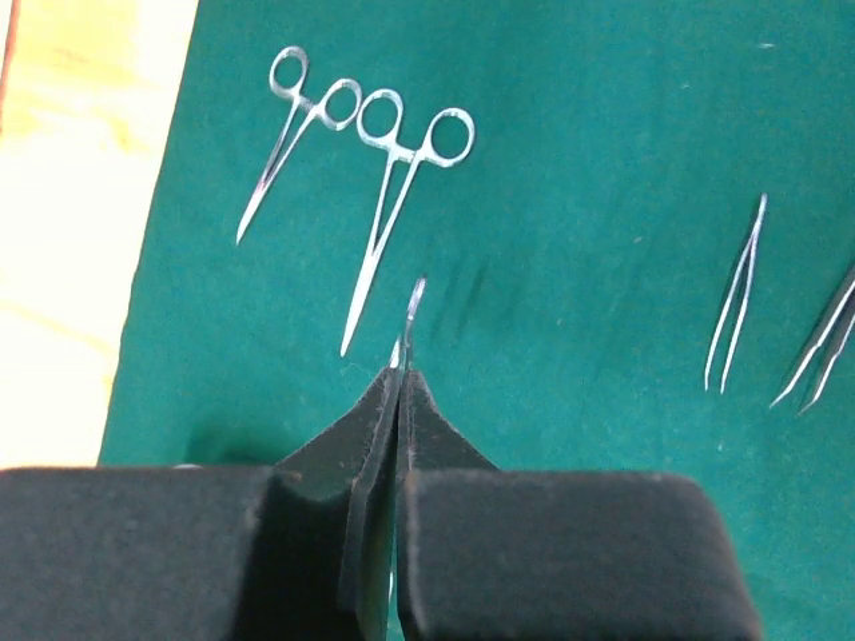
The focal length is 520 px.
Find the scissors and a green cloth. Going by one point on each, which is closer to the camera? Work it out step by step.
Scissors: pixel (315, 112), depth ≈ 31.7 cm
Green cloth: pixel (577, 247), depth ≈ 28.3 cm
Depths: 28.3 < 31.7
Closer to the camera: green cloth
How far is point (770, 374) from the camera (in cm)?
26.2
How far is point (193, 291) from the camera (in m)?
0.349
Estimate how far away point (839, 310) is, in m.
0.252
